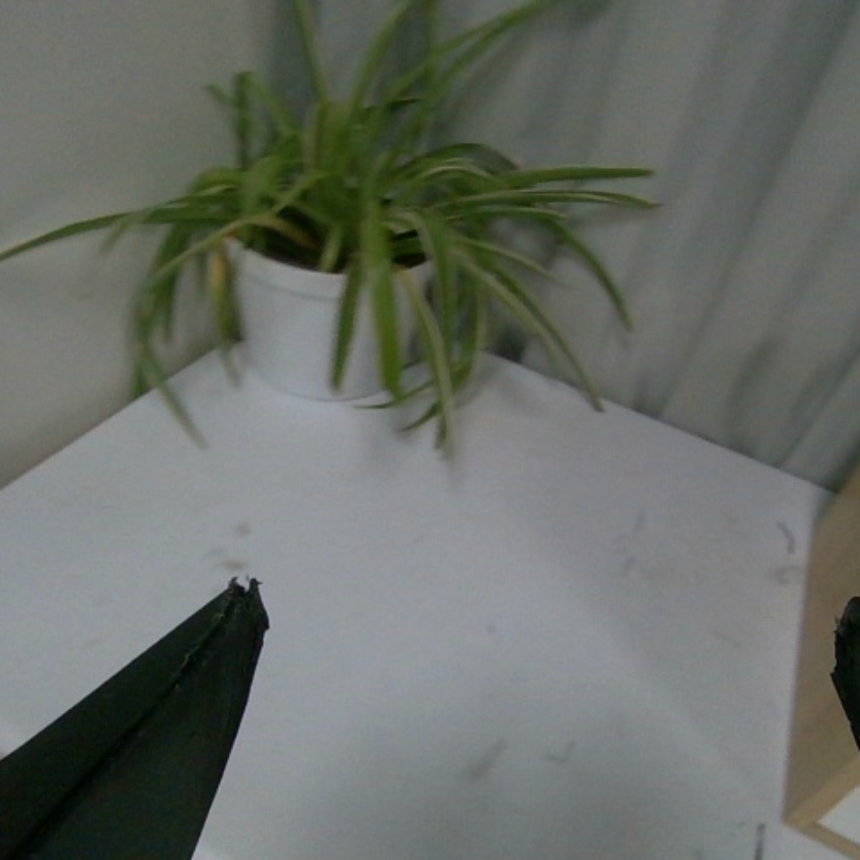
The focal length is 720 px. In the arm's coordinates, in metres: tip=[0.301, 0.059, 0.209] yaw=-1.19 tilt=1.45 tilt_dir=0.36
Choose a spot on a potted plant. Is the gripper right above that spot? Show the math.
Potted plant: at (350, 271)
Spot straight below the gripper: below the picture
Error right in the picture ≈ -0.063 m
Error up in the picture ≈ 0.358 m
Picture right, in the arm's axes = (cos(yaw), sin(yaw)) = (cos(-1.19), sin(-1.19)) = (0.372, -0.928)
Picture up, in the arm's axes = (-sin(yaw), cos(yaw)) = (0.928, 0.372)
Move = error right × picture right + error up × picture up = -0.063 × (0.372, -0.928) + 0.358 × (0.928, 0.372) = (0.309, 0.192) m
Goal = tip + move = (0.301, 0.059) + (0.309, 0.192) = (0.610, 0.251) m
Length of the move = √(0.309² + 0.192²) = 0.364 m
Lined up (within 0.02 m)? 0.364 ≥ 0.02, so no
